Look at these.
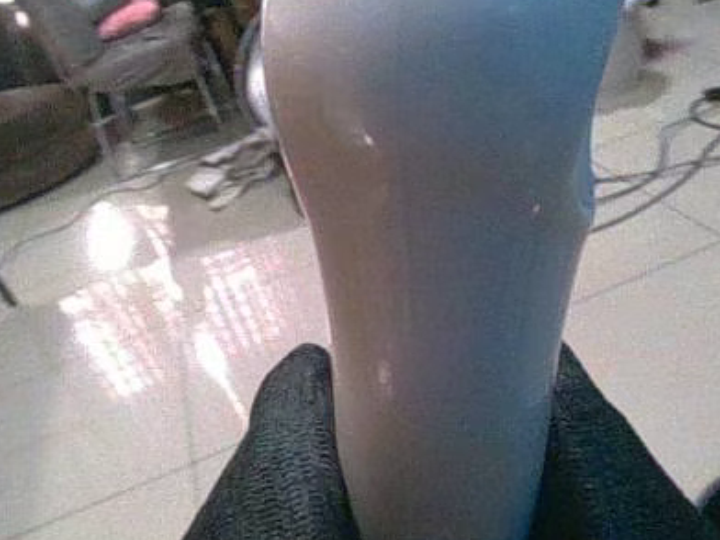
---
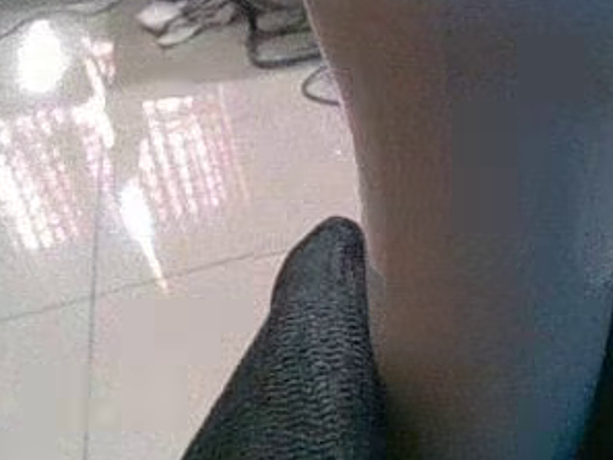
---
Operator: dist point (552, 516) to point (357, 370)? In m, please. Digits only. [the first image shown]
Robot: 0.023
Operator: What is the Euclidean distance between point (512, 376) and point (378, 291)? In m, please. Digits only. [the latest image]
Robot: 0.012
